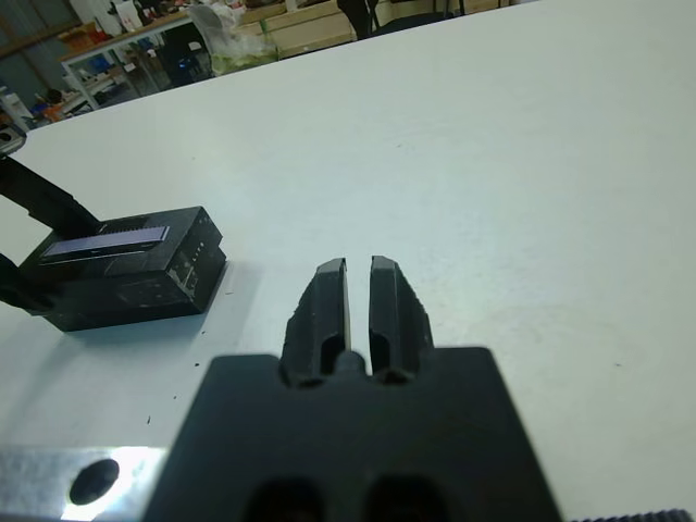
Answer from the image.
Of the box near <124, 271> and pixel <158, 69>, the one sitting further away is pixel <158, 69>.
Pixel <314, 169> appears at a camera distance of 288 mm.
The range from the camera to pixel <551, 317> is 146 mm.
In this photo, of pixel <438, 289> and pixel <532, 350>, the more distant one is pixel <438, 289>.
From the lens, pixel <297, 214> is about 246 mm away.
Pixel <682, 146> has a depth from the camera of 204 mm.
As the crow flies, the box near <124, 271> to pixel <532, 350> is 207 mm.
